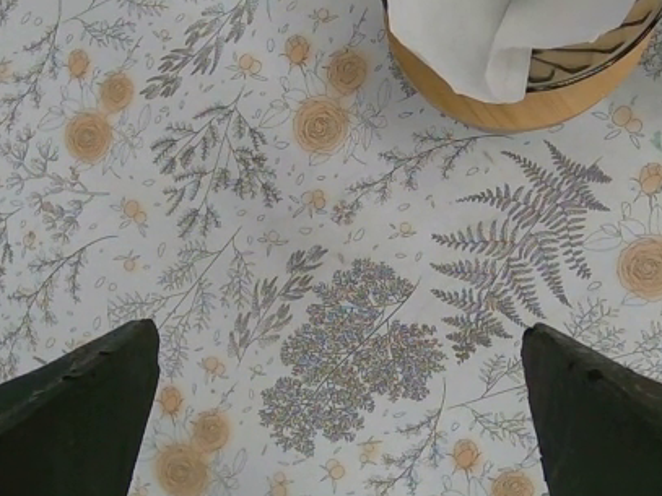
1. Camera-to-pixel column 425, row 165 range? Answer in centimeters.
It's roughly 43.0 centimeters from the lens.
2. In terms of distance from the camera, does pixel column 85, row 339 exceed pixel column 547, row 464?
Yes
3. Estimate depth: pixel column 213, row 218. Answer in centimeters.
Depth: 46.7 centimeters.
